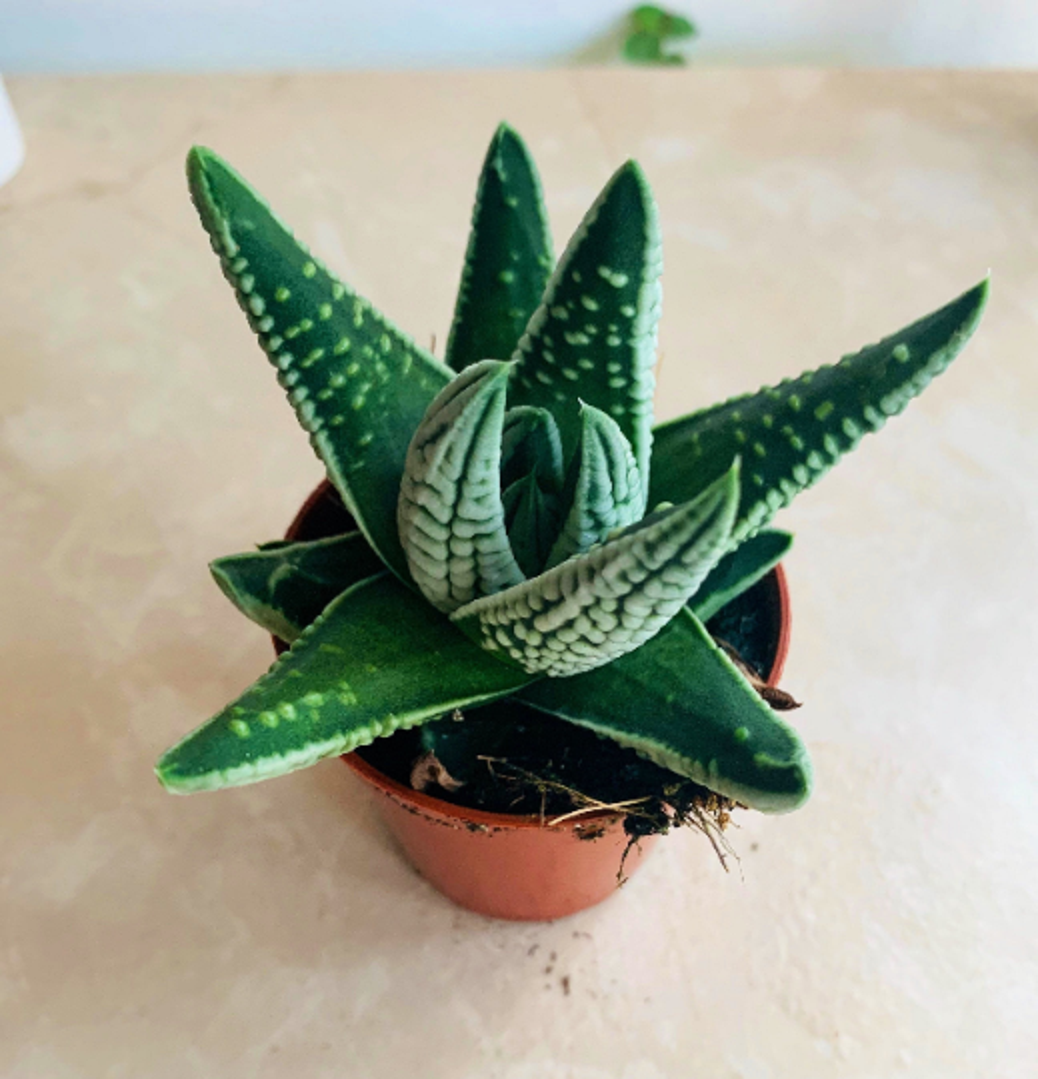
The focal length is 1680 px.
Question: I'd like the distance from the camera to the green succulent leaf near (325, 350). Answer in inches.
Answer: The range from the camera to the green succulent leaf near (325, 350) is 7.1 in.

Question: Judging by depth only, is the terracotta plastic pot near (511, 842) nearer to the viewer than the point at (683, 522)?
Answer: No.

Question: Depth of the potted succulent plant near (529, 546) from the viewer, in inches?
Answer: The z-distance from the camera to the potted succulent plant near (529, 546) is 7.5 in.

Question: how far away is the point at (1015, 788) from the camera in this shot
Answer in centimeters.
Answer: In camera coordinates, the point at (1015, 788) has a depth of 26.1 cm.

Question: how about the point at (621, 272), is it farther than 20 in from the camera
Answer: No.

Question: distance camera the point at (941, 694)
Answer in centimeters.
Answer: The camera sees the point at (941, 694) at a depth of 27.1 cm.

